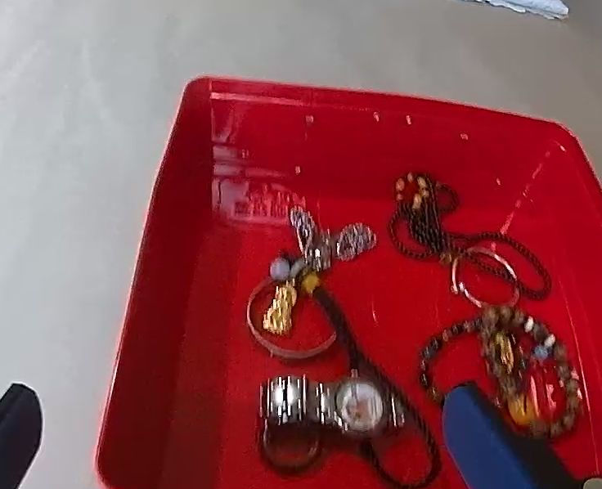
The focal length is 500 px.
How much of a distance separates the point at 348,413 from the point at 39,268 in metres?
0.186

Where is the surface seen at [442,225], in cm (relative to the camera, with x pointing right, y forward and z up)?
(9.1, 31.4, 1.2)

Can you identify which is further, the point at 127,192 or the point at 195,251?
the point at 127,192

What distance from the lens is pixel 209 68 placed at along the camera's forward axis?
0.395 m

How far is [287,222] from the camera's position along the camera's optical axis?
302mm

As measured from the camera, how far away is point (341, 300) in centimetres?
27.4

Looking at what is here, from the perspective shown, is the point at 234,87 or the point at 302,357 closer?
the point at 302,357

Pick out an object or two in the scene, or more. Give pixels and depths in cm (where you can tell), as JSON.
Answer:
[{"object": "silver watch", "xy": [337, 403], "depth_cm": 21.6}, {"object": "bead bracelet", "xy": [527, 367]}, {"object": "dark bead necklace", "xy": [438, 222]}, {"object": "silver chain", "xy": [329, 242]}]

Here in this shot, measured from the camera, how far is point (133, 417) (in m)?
0.180

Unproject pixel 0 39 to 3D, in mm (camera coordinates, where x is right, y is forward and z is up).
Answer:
(-294, 403, 207)

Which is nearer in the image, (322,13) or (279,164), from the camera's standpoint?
(279,164)

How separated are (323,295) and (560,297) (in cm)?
16.0

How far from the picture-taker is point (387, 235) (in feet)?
1.005

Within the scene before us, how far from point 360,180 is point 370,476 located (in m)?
0.189

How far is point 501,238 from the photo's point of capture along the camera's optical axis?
12.48 inches

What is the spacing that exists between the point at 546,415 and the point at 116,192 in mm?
286

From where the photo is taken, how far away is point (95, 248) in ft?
0.889

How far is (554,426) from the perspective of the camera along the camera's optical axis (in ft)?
0.754
